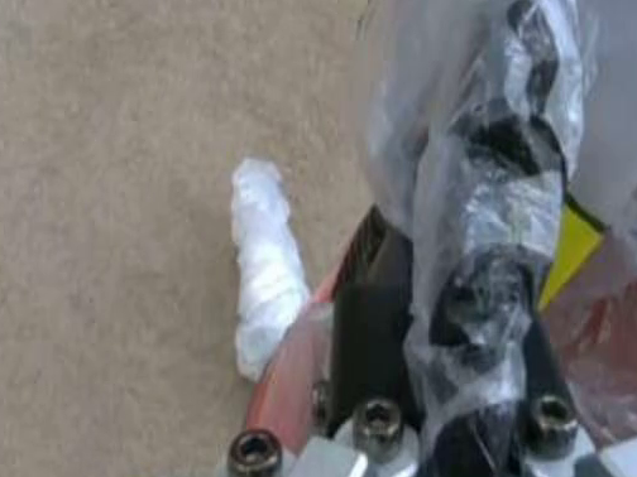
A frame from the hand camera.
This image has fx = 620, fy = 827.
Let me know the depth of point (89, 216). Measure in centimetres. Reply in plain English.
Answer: Point (89, 216) has a depth from the camera of 48.2 cm.
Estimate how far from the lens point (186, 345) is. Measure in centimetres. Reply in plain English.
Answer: The distance from the camera to point (186, 345) comes out to 47.0 cm.
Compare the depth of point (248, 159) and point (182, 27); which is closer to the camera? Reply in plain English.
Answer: Between point (248, 159) and point (182, 27), the lens is nearest to point (248, 159).
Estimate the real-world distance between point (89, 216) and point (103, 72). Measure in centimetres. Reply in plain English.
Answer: Measured in 3D, the distance from point (89, 216) to point (103, 72) is 10.0 cm.
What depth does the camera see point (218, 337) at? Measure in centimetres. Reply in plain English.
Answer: In camera coordinates, point (218, 337) has a depth of 48.0 cm.
